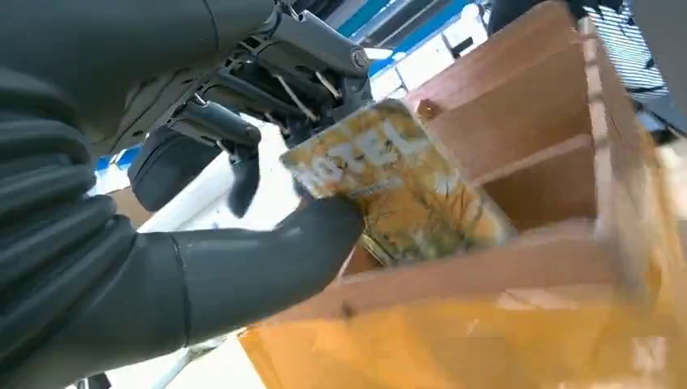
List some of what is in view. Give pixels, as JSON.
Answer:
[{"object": "card", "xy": [397, 190]}]

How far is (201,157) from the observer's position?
2.089 feet

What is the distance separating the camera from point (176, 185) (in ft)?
2.19

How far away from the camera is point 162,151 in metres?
0.63
